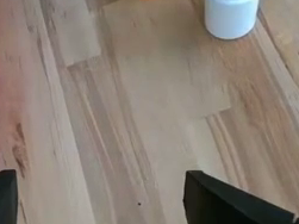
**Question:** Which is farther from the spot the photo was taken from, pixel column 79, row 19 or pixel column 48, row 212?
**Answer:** pixel column 79, row 19

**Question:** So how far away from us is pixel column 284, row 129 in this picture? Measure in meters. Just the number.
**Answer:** 0.308

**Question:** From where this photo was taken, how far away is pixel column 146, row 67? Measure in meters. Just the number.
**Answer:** 0.340

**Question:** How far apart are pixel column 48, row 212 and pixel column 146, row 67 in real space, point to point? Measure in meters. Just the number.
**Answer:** 0.148

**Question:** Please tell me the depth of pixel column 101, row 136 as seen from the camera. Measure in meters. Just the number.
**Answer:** 0.321

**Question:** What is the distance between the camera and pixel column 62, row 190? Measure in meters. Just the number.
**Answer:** 0.307

